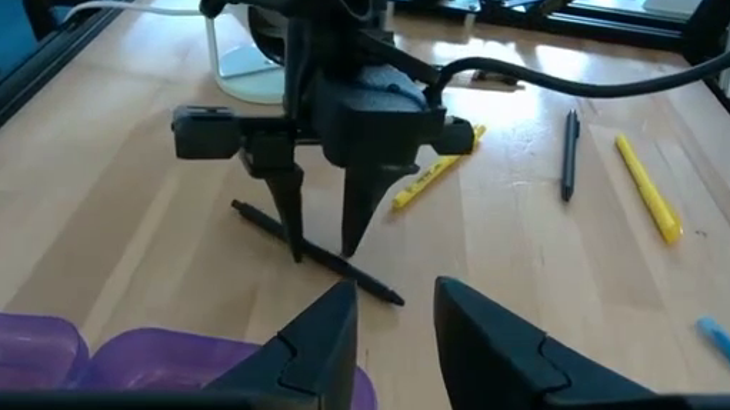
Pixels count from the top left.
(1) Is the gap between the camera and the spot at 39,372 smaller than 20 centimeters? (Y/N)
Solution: N
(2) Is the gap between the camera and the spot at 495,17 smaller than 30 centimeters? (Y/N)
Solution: N
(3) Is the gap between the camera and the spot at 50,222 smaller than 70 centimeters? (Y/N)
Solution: Y
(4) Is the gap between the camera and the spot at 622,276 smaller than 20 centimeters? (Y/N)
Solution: N
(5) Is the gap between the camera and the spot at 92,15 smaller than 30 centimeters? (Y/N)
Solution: N
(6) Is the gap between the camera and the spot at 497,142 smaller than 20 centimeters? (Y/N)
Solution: N
